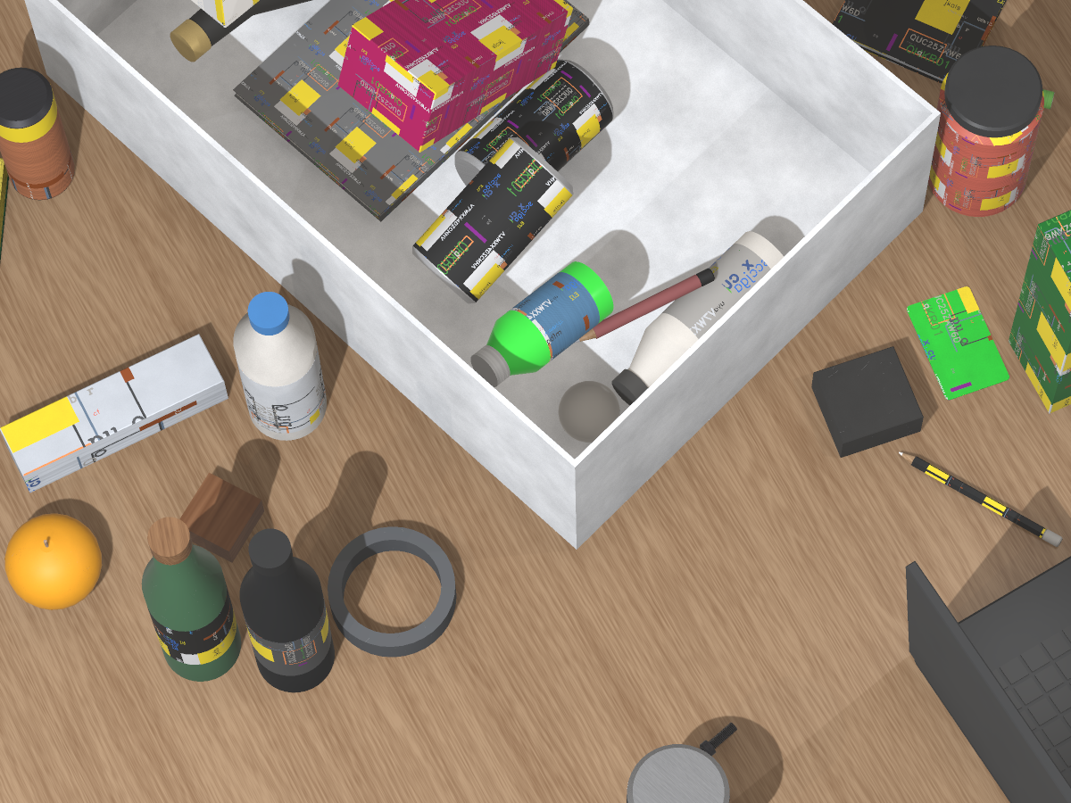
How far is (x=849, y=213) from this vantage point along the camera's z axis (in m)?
2.74

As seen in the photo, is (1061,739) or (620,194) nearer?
(1061,739)

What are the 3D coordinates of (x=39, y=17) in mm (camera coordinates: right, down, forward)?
(-390, -302, 2856)

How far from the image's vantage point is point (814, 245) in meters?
2.73

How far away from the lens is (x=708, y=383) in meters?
2.76

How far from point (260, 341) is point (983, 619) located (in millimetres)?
587

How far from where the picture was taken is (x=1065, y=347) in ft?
8.94

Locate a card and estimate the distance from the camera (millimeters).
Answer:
[958, 343], 2859 millimeters

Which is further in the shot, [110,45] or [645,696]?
[110,45]

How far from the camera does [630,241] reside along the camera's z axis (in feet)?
9.50

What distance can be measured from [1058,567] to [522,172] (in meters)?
0.51

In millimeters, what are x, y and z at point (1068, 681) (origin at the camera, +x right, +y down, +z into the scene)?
(402, 211, 2737)

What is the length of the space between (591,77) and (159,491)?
47.3 cm

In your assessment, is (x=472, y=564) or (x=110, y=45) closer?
(x=472, y=564)

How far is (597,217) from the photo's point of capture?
9.532 feet

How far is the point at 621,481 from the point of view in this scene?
2764mm

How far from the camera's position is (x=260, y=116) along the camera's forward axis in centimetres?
294.5

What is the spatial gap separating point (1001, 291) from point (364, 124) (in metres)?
0.53
